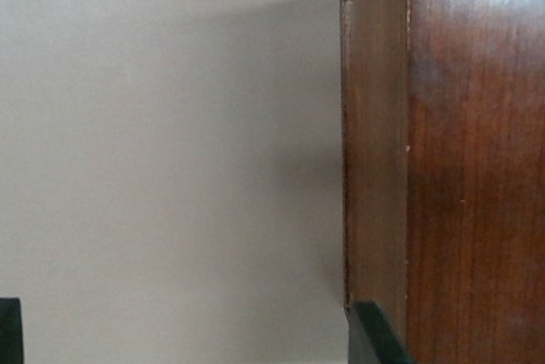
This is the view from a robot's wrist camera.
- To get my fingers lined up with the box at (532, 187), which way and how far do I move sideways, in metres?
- right: 0.218 m
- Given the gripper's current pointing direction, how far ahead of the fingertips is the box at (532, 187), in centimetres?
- about 20.6 cm
